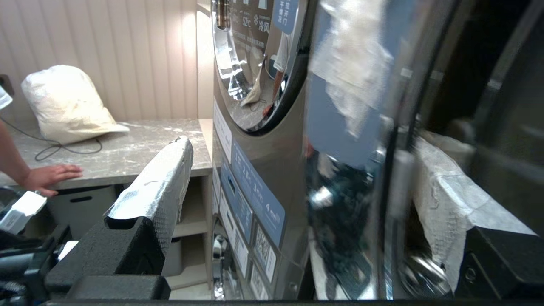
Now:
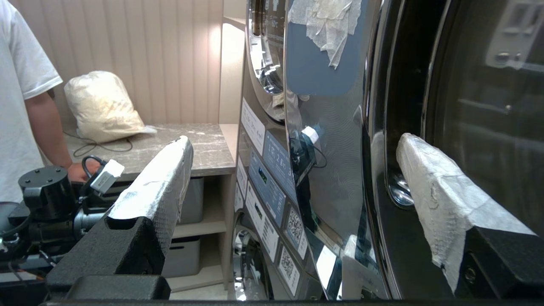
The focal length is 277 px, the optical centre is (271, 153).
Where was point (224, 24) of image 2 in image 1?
[198, 13]
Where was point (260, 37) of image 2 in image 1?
[225, 31]
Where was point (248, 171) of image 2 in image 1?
[220, 177]
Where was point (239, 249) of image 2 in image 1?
[219, 253]
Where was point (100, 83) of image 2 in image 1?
[62, 79]
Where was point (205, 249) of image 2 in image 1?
[188, 249]
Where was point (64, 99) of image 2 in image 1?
[23, 97]
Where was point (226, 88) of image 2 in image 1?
[203, 81]
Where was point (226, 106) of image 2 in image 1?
[205, 99]
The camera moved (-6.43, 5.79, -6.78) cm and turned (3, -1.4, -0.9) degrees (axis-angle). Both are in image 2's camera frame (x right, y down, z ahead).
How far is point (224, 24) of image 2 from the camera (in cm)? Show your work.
Same point in image 1: (198, 13)
Lens distortion: small
Corrected for the turn = (198, 13) rotated by (-3, 1.4, 0.9) degrees = (209, 30)
Shift in x = 209 - 224 = -15 px
Pixels from centre = 209 - 271 = -62 px
Depth = (focal length × move right - pixels from centre × move ahead) / shift = (277 × (-6.43) - (-62) × (-6.78)) / (-15) = (-1781.11 - 420.36) / (-15) = -2201.47 / (-15) = 146.8 cm
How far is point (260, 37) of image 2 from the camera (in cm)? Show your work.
Same point in image 1: (225, 31)
Lens distortion: small
Corrected for the turn = (225, 31) rotated by (-3, 1.4, 0.9) degrees = (235, 48)
Shift in x = 235 - 260 = -25 px
Pixels from centre = 235 - 271 = -36 px
Depth = (focal length × move right - pixels from centre × move ahead) / shift = (277 × (-6.43) - (-36) × (-6.78)) / (-25) = (-1781.11 - 244.08) / (-25) = -2025.19 / (-25) = 81.0 cm
